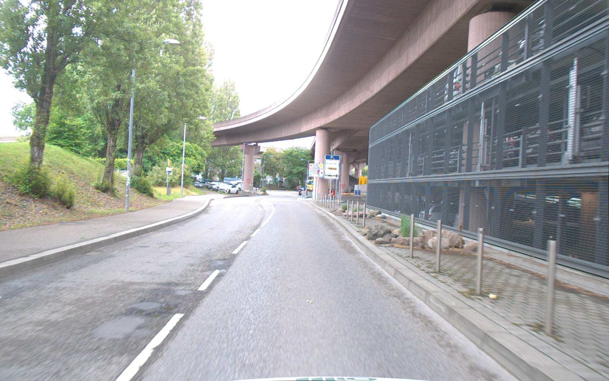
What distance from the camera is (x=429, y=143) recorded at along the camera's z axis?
2183cm

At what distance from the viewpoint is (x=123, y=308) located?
6.44m

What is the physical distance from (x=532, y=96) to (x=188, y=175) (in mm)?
57687

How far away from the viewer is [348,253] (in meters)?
12.5

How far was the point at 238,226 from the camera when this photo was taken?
20.6 metres

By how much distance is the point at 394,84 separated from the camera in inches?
1403

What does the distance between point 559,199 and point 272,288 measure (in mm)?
6808

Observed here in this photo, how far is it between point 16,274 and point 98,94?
21.8m

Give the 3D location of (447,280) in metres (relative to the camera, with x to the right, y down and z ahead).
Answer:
(2.19, 1.41, 8.14)

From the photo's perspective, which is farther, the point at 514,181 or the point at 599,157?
the point at 514,181

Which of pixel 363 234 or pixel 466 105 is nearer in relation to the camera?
pixel 363 234

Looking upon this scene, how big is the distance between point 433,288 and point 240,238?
9255 millimetres

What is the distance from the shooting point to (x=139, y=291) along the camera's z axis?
7.54 meters

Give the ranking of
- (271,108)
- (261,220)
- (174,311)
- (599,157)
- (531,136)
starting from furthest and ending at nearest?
(271,108) > (261,220) > (531,136) > (599,157) > (174,311)

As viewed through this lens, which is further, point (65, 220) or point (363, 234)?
point (65, 220)

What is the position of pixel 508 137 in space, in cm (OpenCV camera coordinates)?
(536, -129, 1379)

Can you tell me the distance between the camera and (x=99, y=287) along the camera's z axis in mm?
7802

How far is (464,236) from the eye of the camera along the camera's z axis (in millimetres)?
16970

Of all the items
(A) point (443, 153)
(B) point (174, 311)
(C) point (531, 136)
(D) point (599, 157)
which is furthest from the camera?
(A) point (443, 153)

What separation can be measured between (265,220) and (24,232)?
12.5 m

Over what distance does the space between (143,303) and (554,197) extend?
8883mm

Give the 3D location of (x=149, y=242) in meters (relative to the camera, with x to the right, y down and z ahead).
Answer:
(-4.41, 1.44, 14.11)

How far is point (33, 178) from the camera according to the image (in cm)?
1997
